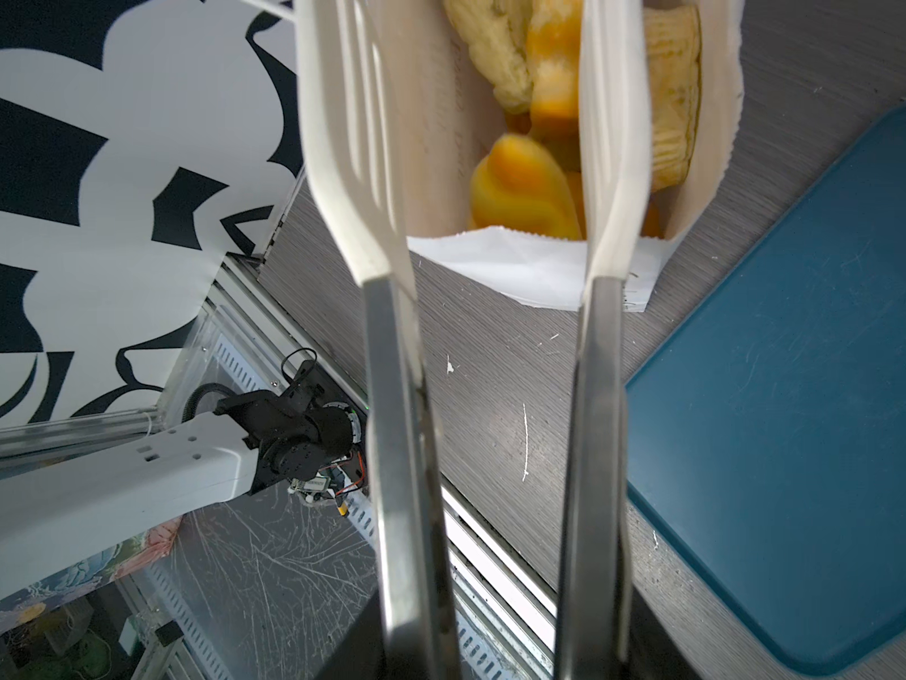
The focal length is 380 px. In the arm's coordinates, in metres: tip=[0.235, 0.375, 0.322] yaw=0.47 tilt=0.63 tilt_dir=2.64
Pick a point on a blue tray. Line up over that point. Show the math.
Blue tray: pixel (854, 402)
Where the gripper would land: (619, 410)
Gap right in the picture ≈ 0.183 m
Gap up in the picture ≈ 0.014 m
Picture right, in the arm's axes = (cos(yaw), sin(yaw)) = (cos(0.47), sin(0.47)) = (0.892, 0.453)
Picture up, in the arm's axes = (-sin(yaw), cos(yaw)) = (-0.453, 0.892)
Move = gap right × picture right + gap up × picture up = 0.183 × (0.892, 0.453) + 0.014 × (-0.453, 0.892) = (0.157, 0.095) m
Target = tip + move = (0.235, 0.375) + (0.157, 0.095) = (0.392, 0.470) m
Length of the move = √(0.157² + 0.095²) = 0.184 m
Already lined up (within 0.02 m)? 0.184 ≥ 0.02, so no
